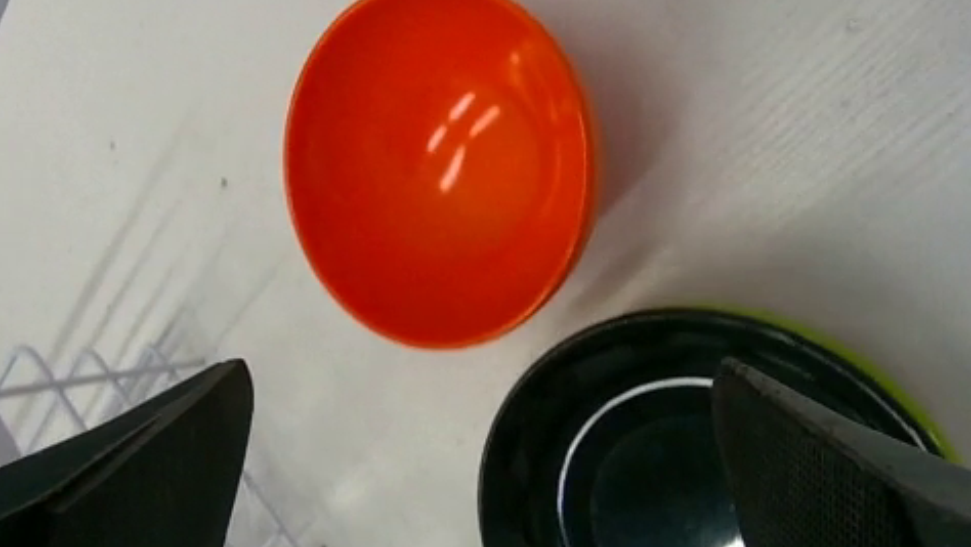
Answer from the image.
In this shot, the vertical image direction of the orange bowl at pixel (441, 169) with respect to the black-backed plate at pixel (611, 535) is up.
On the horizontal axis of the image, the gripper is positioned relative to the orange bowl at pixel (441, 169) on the right.
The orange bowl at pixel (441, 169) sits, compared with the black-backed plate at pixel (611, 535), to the left in the photo.
